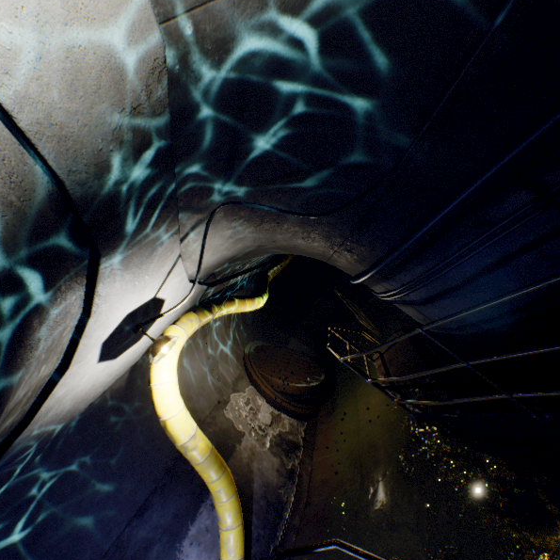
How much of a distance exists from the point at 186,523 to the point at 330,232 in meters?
5.74

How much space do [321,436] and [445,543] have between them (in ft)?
15.7

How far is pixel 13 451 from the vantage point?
3275 mm

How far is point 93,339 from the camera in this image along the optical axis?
3.17 meters

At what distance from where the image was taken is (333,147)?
10.1ft

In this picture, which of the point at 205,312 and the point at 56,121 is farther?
the point at 205,312

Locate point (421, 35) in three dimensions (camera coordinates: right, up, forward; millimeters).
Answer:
(1000, 1735, 2139)

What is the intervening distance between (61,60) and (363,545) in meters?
6.79

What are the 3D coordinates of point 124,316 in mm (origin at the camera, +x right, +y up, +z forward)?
(-1801, -425, 3463)

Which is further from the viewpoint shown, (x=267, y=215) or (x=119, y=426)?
(x=119, y=426)

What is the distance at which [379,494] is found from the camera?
5.40 meters

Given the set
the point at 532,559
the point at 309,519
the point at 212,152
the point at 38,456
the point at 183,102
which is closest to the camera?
the point at 183,102

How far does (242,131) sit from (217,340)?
661cm

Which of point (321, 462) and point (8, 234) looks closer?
point (8, 234)

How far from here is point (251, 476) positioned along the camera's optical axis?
6395 millimetres

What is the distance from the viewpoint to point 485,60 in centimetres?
218

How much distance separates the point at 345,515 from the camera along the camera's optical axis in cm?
560

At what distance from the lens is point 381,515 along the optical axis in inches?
198

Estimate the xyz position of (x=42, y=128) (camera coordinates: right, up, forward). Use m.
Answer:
(-1.11, 0.71, 1.39)

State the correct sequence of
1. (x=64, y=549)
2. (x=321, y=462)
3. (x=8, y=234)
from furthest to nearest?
(x=321, y=462)
(x=64, y=549)
(x=8, y=234)

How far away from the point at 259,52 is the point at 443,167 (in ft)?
6.55

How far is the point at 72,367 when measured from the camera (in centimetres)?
317

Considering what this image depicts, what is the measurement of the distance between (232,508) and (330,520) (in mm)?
2010
